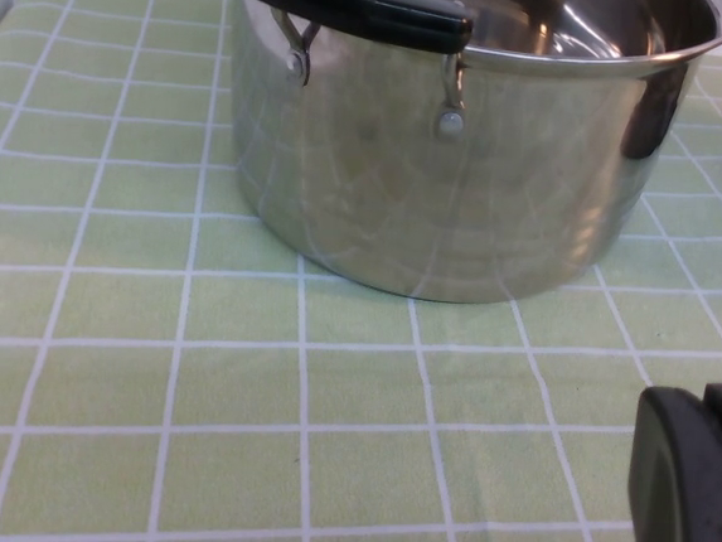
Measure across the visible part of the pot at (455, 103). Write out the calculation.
Real span ≈ 18.8 cm
Edges: (233, 119), (673, 119)
Apparent span = 673 - 233 = 440 px
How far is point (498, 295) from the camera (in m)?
0.35
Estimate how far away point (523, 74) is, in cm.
25.5
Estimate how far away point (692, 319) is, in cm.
36.6
